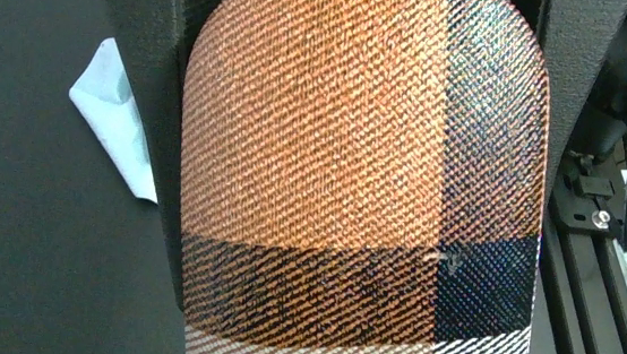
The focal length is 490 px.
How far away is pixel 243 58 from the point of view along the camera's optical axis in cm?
6.9

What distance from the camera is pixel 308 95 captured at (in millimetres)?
66

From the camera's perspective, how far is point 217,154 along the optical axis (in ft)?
0.237

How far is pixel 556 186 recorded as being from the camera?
1.291 feet

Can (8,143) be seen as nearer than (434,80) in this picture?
No

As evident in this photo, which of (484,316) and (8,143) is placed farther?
(8,143)

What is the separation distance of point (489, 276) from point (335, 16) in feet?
0.138

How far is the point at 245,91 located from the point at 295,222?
19mm

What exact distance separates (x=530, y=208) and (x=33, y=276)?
32.9cm

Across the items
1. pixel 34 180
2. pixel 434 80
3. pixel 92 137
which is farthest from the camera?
pixel 92 137

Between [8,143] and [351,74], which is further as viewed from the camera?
[8,143]

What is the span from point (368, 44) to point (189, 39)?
0.034 meters

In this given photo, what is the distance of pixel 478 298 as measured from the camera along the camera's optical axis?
0.068 m

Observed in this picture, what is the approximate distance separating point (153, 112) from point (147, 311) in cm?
25.9

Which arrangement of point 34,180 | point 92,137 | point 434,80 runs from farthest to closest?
point 92,137
point 34,180
point 434,80

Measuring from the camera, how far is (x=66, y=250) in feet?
1.095

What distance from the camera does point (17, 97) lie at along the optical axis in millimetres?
401

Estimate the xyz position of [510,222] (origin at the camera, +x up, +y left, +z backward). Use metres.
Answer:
(-0.007, -0.029, -0.070)

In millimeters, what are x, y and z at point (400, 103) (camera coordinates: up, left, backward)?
(10, -12, -65)

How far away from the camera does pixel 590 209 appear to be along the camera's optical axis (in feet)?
1.259

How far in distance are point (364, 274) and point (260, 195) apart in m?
0.018

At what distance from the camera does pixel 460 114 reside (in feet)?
0.213

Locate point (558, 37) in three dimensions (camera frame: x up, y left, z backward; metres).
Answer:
(0.022, -0.039, -0.074)
